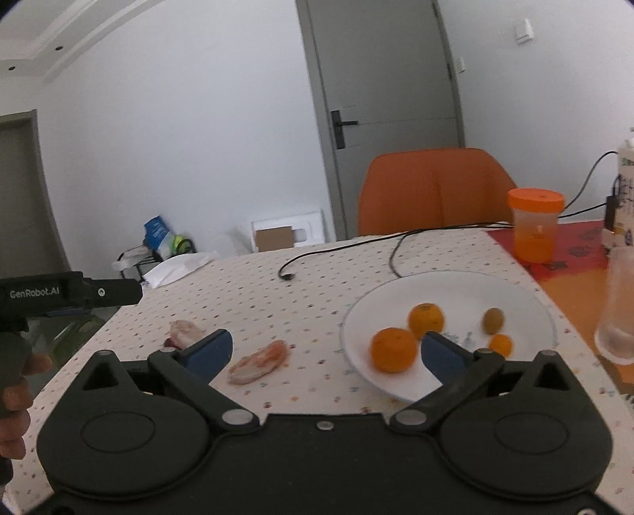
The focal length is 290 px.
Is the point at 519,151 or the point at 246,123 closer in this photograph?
the point at 519,151

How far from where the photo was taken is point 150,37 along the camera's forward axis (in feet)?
4.443

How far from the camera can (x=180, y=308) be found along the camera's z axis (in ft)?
1.456

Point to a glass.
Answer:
[620, 305]

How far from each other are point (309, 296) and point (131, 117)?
2101 mm

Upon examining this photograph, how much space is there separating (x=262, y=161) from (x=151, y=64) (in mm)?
1153

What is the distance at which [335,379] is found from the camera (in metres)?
0.260

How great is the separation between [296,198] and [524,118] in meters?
1.336

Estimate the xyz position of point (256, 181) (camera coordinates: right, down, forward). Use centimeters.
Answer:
(-42.4, -49.4, 175.0)

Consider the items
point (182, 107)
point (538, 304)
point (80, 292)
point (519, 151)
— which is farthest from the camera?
point (182, 107)

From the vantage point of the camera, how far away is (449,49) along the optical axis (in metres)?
1.321

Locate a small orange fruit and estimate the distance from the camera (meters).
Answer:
(500,344), 0.221 meters

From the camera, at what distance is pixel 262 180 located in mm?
1748

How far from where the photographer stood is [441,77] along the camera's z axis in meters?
1.418

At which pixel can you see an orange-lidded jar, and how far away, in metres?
(535, 226), 0.362 metres

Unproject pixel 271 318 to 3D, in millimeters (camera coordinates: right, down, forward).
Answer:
(-71, 75, 379)

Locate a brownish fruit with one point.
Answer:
[493, 320]

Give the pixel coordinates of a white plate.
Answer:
[515, 289]

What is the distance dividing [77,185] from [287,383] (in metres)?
2.690

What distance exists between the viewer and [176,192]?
179.8 cm

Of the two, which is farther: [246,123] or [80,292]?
[246,123]

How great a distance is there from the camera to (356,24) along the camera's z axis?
132.8 centimetres
